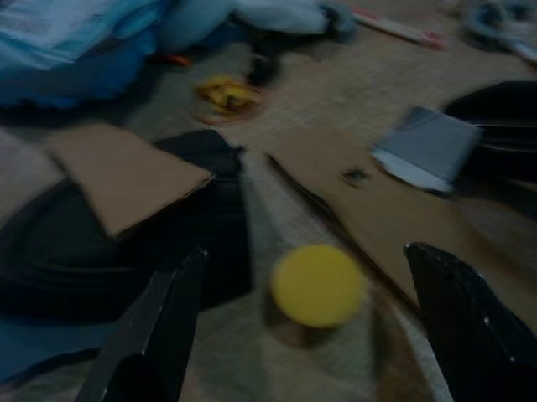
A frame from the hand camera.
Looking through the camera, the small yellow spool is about 12.3 centimetres away.
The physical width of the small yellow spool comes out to 3.2 centimetres.
